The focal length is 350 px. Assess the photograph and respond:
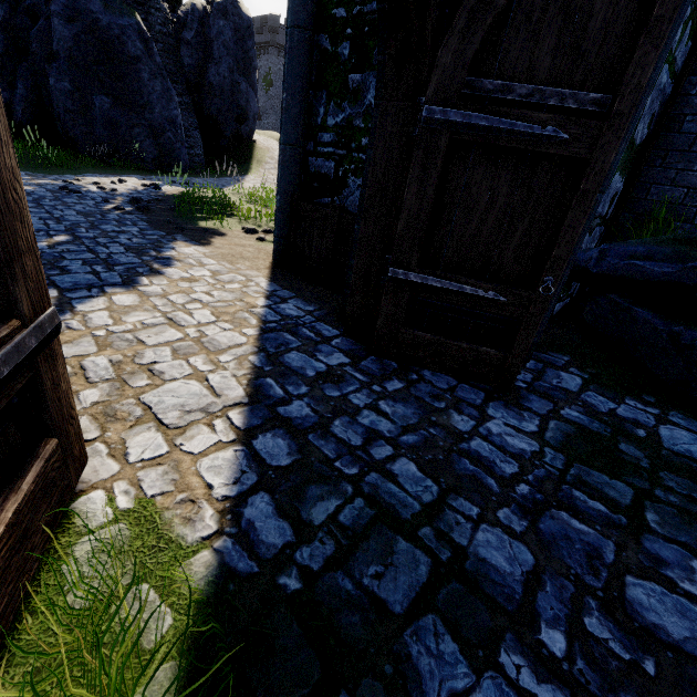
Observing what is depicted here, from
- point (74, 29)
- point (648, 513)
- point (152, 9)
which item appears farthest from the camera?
point (152, 9)

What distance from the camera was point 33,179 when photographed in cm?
967

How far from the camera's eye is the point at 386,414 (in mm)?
2752

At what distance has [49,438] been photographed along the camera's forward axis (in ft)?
5.03

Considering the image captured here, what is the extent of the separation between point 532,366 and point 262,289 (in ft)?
11.3

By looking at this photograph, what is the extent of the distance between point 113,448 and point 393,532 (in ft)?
5.42

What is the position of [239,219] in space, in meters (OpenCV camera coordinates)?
(-2.85, -3.35, 9.24)

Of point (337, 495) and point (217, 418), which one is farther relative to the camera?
point (217, 418)

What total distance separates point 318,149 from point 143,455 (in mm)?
4720

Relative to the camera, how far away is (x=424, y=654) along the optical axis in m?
1.39

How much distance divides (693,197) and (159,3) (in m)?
25.7

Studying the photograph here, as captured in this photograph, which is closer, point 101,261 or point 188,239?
point 101,261

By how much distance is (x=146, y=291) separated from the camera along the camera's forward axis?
13.5ft

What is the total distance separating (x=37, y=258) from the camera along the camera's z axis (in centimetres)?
138

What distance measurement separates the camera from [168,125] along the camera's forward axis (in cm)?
1738

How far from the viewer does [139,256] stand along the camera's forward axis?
5255mm

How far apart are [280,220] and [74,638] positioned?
5.48m

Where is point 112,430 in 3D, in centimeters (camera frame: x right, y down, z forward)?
(-145, 51, 216)

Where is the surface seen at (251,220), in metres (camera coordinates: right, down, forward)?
(-2.57, -3.38, 9.38)

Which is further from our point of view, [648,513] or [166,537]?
[648,513]

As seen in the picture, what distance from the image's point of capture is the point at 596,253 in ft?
12.6

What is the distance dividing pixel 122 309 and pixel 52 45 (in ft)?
65.5

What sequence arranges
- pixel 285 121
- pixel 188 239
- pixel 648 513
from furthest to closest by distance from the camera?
1. pixel 188 239
2. pixel 285 121
3. pixel 648 513
